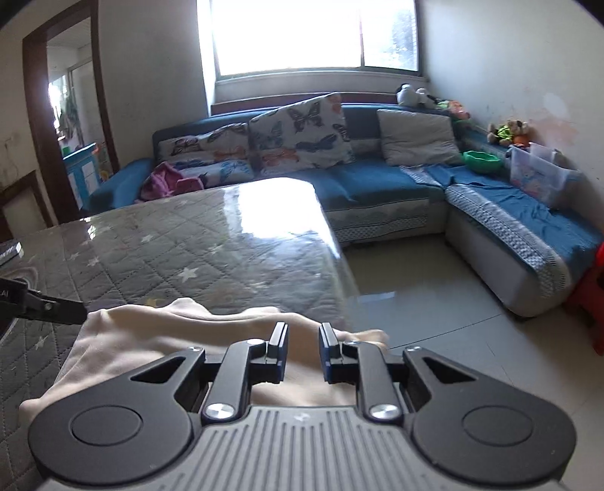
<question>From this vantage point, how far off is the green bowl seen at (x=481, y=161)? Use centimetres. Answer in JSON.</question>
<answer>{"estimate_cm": 139}</answer>
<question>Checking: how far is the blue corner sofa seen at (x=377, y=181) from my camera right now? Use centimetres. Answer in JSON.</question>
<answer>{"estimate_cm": 142}</answer>
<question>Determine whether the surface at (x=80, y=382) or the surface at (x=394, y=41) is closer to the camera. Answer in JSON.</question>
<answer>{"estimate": "surface at (x=80, y=382)"}</answer>
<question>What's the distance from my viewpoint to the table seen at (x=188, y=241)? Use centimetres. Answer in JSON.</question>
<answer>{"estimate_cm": 36}</answer>
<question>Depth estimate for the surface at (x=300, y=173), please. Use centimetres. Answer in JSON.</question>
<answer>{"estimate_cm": 159}</answer>
